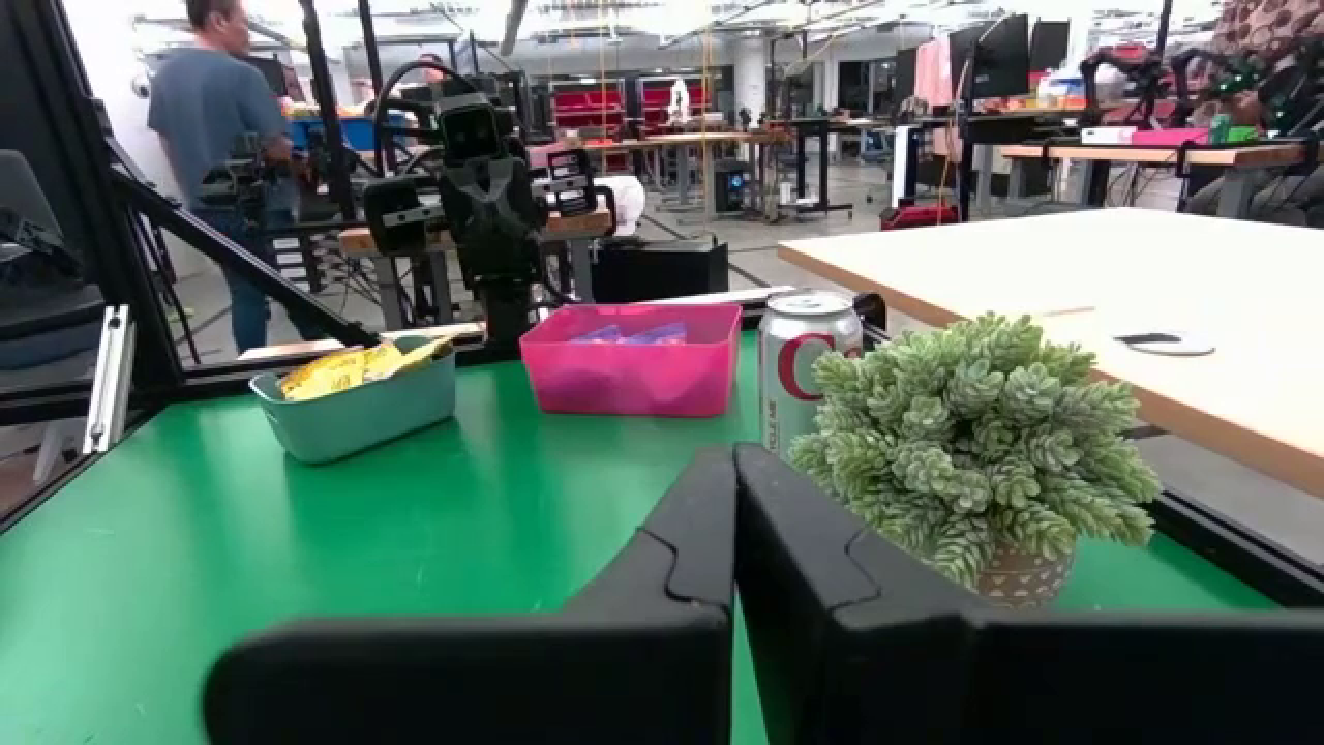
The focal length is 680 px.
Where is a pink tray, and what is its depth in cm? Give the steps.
Position in the image: (594, 379)
Edges: (524, 361), (735, 361)
Apparent span = 735 - 524 = 211 px
Actual span ≈ 18.4 cm
Depth = focal length · actual span / apparent span = 680 · 18.4 / 211 = 59.3 cm
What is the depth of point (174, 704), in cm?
31.5
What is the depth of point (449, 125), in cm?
56.2
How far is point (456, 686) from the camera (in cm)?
3.5
